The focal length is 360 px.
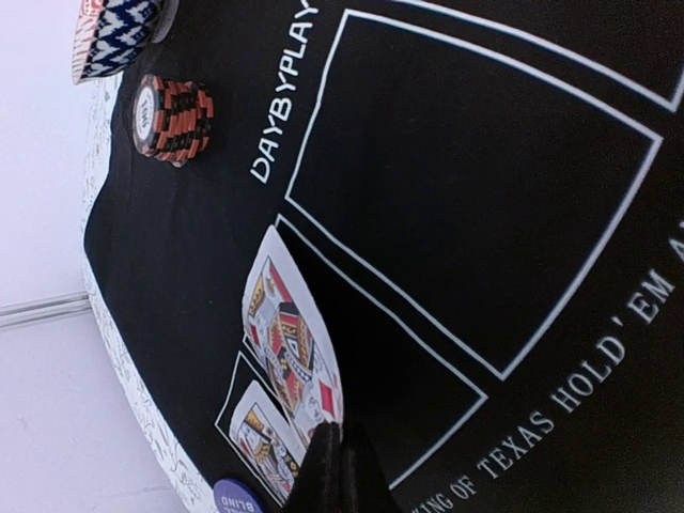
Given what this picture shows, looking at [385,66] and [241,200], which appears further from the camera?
[241,200]

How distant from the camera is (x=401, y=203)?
9.9 cm

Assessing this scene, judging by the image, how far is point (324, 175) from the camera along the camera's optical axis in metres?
0.116

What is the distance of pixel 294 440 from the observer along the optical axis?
146 millimetres

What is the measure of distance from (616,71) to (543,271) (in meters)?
0.049

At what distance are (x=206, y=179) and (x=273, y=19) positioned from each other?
82 millimetres

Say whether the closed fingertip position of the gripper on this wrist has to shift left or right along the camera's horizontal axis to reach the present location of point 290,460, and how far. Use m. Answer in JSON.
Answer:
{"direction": "left", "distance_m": 0.023}

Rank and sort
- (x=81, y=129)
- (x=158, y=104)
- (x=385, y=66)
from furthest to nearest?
(x=81, y=129), (x=158, y=104), (x=385, y=66)

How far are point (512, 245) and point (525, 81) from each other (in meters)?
0.039

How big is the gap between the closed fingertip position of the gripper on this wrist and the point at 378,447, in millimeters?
32

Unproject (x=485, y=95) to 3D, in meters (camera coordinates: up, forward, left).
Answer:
(0.038, 0.078, -0.035)

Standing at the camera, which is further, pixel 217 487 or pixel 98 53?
pixel 217 487

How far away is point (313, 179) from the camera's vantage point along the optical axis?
120 millimetres

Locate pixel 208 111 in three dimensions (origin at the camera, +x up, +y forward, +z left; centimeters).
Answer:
(6.7, 15.8, 6.2)

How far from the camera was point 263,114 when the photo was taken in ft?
0.436

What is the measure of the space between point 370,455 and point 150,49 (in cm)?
27.4

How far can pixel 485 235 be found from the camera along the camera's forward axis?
0.084 metres

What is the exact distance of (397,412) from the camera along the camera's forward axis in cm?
10.9

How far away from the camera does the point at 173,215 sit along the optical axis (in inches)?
7.84

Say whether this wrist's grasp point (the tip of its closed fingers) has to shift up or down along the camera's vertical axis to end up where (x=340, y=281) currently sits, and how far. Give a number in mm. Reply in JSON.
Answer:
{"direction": "up", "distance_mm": 42}

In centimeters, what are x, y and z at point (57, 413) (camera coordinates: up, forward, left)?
(-24.4, 40.1, 42.8)

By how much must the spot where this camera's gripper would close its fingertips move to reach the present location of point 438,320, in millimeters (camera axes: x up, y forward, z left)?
(33, 2, -27)

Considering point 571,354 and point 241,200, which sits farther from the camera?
point 241,200

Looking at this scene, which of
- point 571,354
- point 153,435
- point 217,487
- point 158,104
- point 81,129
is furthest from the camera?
point 81,129

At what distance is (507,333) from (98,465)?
0.564 m

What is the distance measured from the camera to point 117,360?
0.424m

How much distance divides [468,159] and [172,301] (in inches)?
7.84
